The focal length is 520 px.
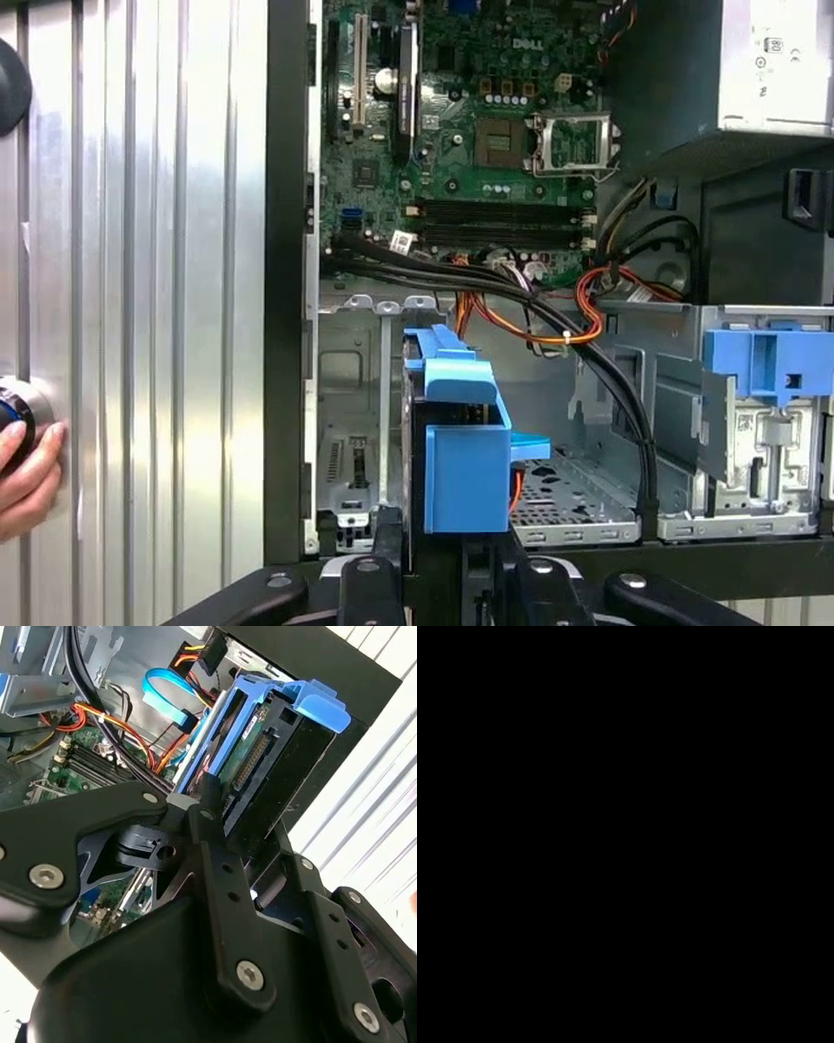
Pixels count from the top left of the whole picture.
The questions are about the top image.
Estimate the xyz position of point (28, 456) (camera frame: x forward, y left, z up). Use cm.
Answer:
(39.3, 30.0, -10.5)

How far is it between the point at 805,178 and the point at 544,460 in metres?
0.274

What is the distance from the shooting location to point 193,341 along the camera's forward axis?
421 millimetres

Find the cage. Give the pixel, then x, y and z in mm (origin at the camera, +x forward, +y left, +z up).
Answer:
(353, 416), at (437, 55, -83)

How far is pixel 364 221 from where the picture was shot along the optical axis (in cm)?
41.7

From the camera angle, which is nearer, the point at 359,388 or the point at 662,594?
the point at 662,594

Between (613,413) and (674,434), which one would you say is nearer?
(674,434)

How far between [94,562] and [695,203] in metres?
0.604

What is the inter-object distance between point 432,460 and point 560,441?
0.380 meters

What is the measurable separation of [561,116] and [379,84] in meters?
0.152

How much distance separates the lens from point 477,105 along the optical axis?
1.393 ft

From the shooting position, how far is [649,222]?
45.6cm

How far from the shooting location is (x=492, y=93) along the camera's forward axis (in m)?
0.426

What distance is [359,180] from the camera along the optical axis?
0.415 m

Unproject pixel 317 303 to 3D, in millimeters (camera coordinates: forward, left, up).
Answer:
(271, 53, 8)

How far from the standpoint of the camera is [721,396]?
282 millimetres

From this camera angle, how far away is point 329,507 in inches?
11.41
